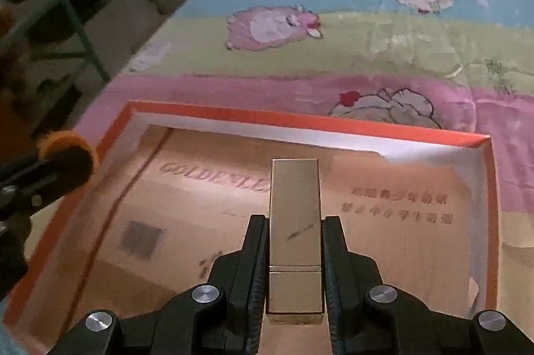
Query: What width must the gripper clear to close on the gold bar, in metres?
Result: 0.017 m
Query: Give the 3D distance separating the gold bar at pixel (294, 238) and the tray at pixel (487, 201). Give it in metres.
Result: 0.144 m
Query: Which is the far one, the tray or the gold bar?
Result: The tray
